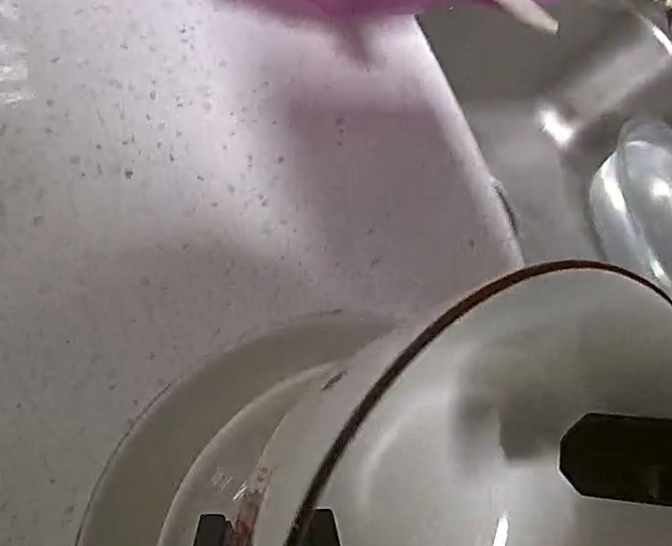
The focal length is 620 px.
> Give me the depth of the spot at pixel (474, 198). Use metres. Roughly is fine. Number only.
0.29
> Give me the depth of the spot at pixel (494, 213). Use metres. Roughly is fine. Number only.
0.29
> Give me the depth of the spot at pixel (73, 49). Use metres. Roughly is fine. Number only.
0.22
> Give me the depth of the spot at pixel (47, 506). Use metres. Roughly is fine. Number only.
0.16
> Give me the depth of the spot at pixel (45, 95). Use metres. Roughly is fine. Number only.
0.21
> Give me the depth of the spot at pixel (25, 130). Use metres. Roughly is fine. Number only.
0.20
